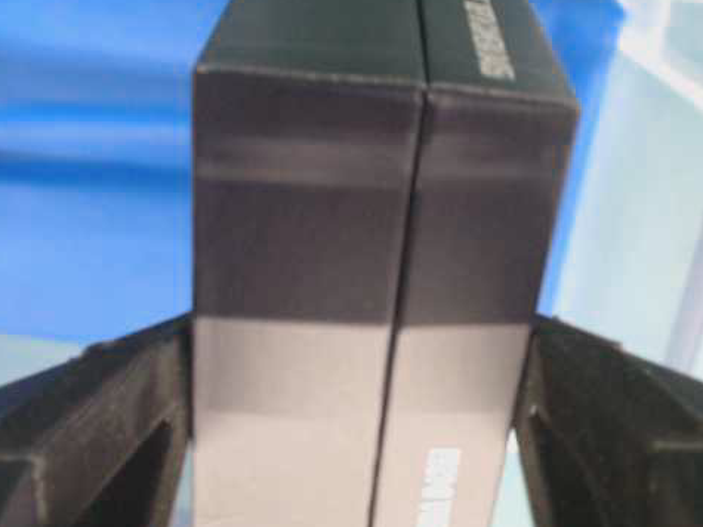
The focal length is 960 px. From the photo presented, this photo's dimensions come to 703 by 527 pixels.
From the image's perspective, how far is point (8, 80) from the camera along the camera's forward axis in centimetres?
32.1

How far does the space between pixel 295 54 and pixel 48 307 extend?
246 millimetres

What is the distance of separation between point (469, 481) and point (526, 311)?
3.2 cm

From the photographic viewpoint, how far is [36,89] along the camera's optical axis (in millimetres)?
320

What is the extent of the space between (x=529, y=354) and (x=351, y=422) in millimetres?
30

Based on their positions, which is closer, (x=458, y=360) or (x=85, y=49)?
(x=458, y=360)

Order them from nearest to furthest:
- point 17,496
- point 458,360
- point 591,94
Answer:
point 17,496
point 458,360
point 591,94

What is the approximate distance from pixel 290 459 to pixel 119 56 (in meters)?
0.201

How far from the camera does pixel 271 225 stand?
130mm

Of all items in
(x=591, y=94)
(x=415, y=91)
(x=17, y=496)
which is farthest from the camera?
(x=591, y=94)

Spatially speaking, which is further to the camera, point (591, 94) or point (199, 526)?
point (591, 94)

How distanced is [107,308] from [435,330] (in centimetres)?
22.6

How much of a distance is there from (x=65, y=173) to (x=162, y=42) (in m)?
0.057

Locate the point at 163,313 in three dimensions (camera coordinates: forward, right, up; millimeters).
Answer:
(340, -66, -18)

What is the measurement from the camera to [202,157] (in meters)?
0.124

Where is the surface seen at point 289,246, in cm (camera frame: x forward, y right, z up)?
(13.2, -0.8, 0.2)

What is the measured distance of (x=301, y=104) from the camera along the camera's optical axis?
0.397 feet

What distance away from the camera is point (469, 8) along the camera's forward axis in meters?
0.149

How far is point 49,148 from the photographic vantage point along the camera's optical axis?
1.070 ft

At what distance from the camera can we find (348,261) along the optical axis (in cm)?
13.3

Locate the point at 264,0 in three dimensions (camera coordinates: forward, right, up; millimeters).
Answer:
(140, -13, 38)

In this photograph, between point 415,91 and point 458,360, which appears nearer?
point 415,91

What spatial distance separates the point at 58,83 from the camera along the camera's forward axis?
318mm
